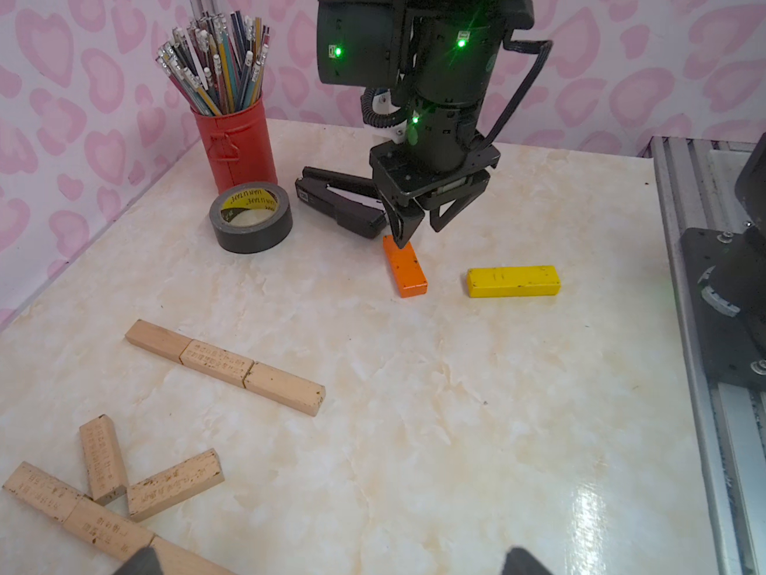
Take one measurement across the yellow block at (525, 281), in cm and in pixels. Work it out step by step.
Physical span ~ 9.6 cm
Edges: (466, 283), (559, 280)
Span in pixels = sqrt((559 - 466)**2 + (283 - 280)**2) = 93 px
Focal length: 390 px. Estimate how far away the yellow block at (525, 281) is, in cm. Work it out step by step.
Depth = focal length * physical span / span in pixels = 390 * 9.6 / 93 = 40.3 cm
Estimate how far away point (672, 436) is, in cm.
32.3
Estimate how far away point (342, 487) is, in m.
0.322
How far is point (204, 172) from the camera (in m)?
0.626
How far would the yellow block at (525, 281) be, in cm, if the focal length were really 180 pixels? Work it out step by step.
Depth = focal length * physical span / span in pixels = 180 * 9.6 / 93 = 18.6 cm
